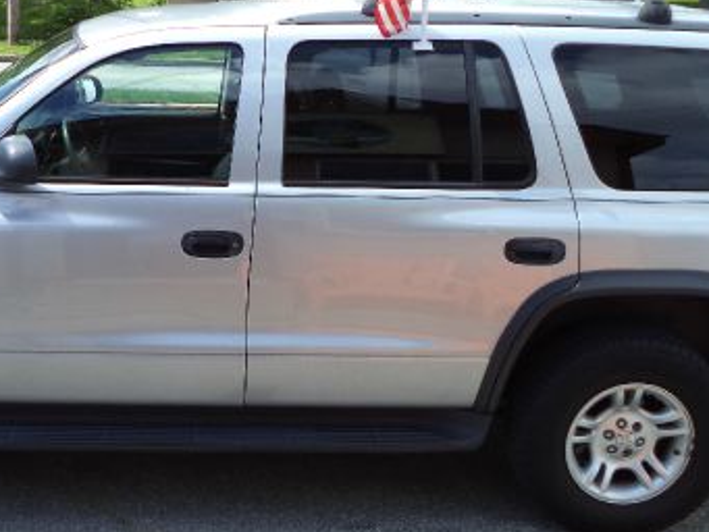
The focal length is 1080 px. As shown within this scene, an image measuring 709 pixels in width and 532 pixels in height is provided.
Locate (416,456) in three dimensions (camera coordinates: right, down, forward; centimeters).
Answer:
(25, 77, 447)

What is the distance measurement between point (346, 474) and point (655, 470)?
1128 mm

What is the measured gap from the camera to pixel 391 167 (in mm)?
3604

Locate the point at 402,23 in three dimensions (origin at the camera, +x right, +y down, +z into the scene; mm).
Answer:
(157, -802, 3580)

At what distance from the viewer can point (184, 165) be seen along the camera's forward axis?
11.8 ft

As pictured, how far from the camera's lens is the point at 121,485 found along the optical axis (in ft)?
13.1

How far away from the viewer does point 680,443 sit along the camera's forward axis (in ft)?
12.6

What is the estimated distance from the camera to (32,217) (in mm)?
3369

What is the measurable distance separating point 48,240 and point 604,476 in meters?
2.04

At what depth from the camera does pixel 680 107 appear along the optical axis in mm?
3797

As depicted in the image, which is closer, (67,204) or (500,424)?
(67,204)

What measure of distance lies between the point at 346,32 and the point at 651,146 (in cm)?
110

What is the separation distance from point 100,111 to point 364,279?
1141 mm

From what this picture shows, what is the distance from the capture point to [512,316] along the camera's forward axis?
143 inches

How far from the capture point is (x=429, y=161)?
363cm

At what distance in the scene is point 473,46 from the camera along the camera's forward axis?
368 cm

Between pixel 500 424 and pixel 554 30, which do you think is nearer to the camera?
pixel 554 30

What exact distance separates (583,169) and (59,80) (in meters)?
1.76

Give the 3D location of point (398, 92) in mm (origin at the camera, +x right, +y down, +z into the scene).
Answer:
(144, -582, 3627)

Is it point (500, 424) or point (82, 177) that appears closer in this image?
point (82, 177)

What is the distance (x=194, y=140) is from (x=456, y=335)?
111 cm
